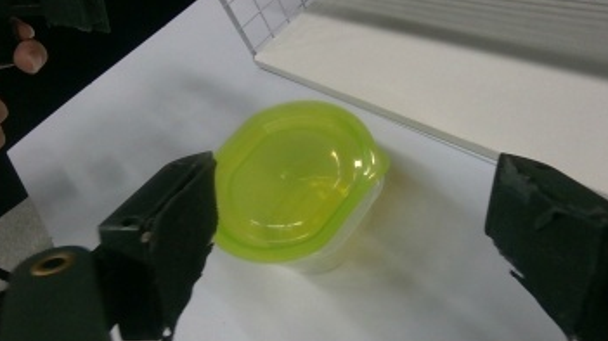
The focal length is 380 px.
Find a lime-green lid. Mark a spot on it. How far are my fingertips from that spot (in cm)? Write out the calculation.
Where the fingertips would meet: pixel (344, 180), depth ≈ 11.2 cm
Lime-green lid: pixel (304, 163), depth ≈ 21.8 cm
Ahead = object depth - fingertip depth = 21.8 - 11.2 = 10.6 cm
Right of the fingertips ≈ -1.5 cm
Down from the fingertips ≈ -0.4 cm
Distance = √(ahead² + right² + down²) = √(10.6² + (-1.5)² + (-0.4)²) = 10.7 cm
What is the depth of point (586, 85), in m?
0.231
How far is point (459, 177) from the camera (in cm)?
23.8
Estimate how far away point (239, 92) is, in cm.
37.2
